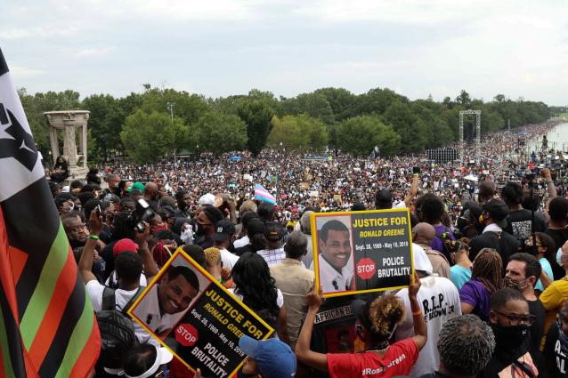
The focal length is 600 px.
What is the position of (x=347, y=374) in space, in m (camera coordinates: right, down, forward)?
(0.37, 1.09, 3.49)

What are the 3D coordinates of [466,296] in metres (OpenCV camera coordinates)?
(1.35, 0.79, 4.35)

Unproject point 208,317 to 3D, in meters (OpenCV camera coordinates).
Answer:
(-0.47, 0.80, 3.74)

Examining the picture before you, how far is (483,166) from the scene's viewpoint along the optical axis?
75357 millimetres

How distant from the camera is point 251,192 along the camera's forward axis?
46.1 m

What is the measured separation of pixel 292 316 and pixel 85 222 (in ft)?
12.2

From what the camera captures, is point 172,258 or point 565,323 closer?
point 565,323

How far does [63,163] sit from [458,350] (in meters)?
13.4

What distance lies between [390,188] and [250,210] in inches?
1525

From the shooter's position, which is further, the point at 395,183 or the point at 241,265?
the point at 395,183

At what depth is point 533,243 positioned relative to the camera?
575 centimetres

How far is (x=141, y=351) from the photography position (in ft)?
11.1

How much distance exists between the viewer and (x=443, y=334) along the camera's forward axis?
2.97 m

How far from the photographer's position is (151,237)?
21.1ft

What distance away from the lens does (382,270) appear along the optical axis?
159 inches

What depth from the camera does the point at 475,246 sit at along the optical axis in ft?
19.2

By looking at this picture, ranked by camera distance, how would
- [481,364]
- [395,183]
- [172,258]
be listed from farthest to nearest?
[395,183] > [172,258] > [481,364]

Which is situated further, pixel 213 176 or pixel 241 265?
pixel 213 176

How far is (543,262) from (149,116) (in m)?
71.9

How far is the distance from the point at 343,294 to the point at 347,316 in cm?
36

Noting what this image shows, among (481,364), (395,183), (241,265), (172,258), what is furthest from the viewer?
(395,183)

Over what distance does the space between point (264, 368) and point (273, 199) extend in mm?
6866

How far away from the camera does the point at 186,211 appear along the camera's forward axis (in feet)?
35.8
